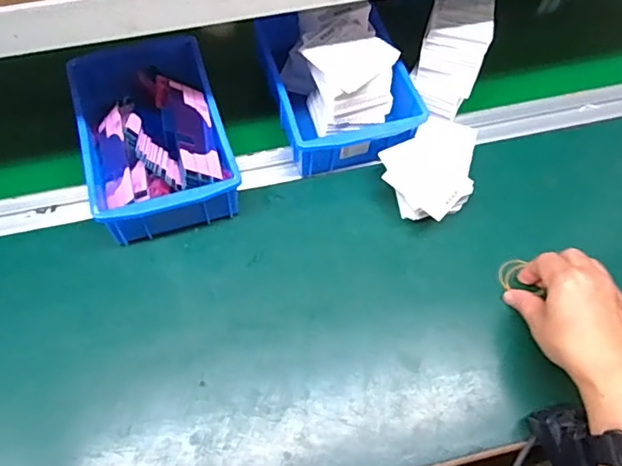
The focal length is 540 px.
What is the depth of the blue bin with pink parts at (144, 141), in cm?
52.5
